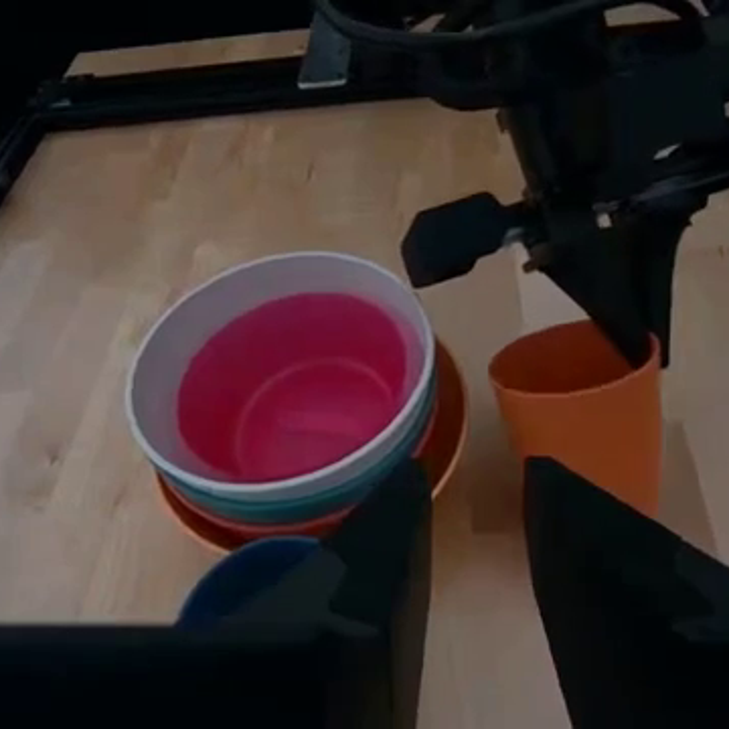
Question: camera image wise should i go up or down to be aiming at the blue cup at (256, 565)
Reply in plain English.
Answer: Shift down, then it points at the blue cup at (256, 565).

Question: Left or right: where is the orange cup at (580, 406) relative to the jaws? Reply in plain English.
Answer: From what I can see, right.

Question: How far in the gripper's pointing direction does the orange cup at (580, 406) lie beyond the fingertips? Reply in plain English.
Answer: Approx. 16.1 centimeters.

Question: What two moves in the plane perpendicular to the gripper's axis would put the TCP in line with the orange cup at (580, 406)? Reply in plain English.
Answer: In the gripper frame, pointing the fingers straight at the orange cup at (580, 406) calls for a shift of 6.1 centimeters right and 5.4 centimeters down.

